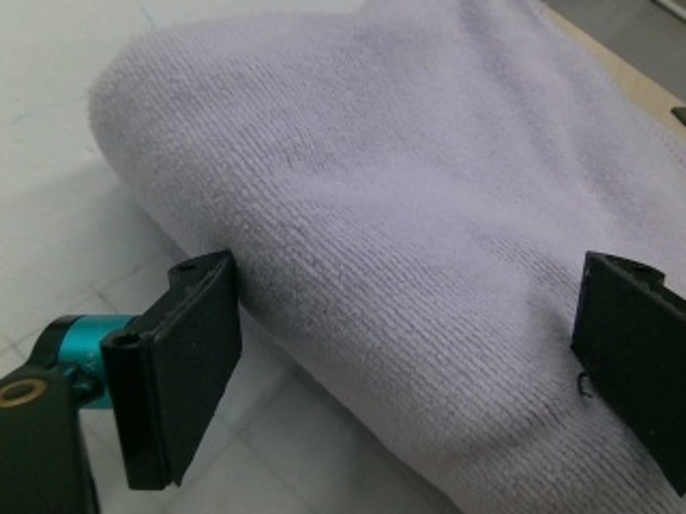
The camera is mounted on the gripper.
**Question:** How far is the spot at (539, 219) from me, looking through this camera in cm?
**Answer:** 11.5 centimeters.

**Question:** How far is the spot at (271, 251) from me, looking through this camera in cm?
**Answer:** 8.2 centimeters.

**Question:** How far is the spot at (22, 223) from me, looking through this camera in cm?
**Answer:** 11.9 centimeters.

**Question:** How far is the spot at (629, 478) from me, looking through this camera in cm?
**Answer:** 7.3 centimeters.

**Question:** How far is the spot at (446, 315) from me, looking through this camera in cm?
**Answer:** 7.9 centimeters.

